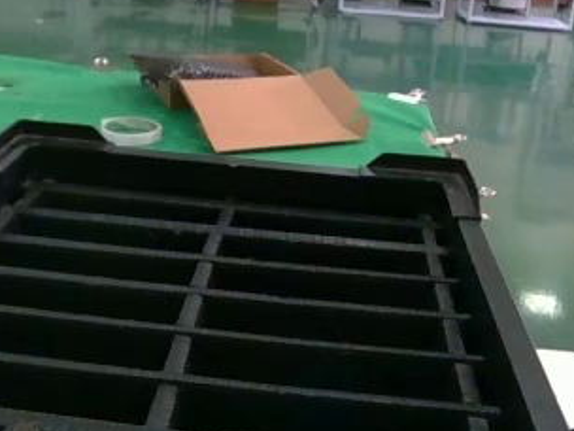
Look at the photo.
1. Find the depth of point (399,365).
0.39 metres.
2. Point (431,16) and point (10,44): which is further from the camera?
Point (431,16).
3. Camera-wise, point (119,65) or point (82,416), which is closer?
Point (82,416).
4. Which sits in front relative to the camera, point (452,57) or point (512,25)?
Point (452,57).
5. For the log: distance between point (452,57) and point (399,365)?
5.08 metres.
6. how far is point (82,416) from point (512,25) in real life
6.54 metres.
